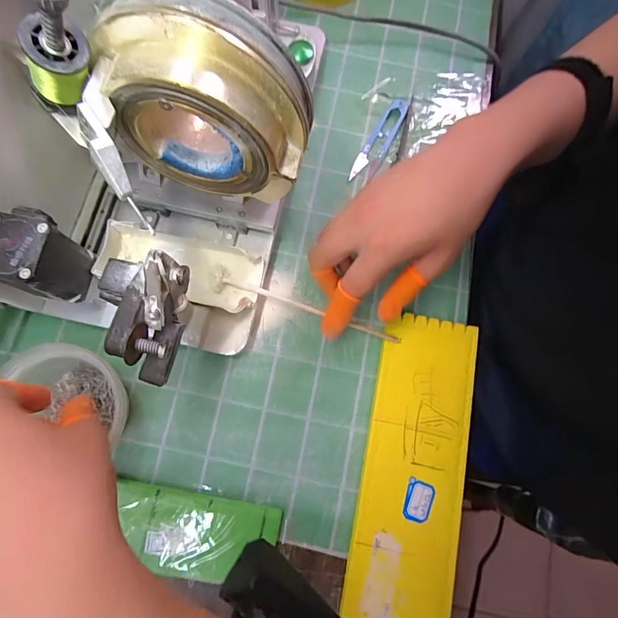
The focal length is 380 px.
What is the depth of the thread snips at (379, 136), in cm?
38.3
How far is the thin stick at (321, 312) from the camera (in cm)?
32.4
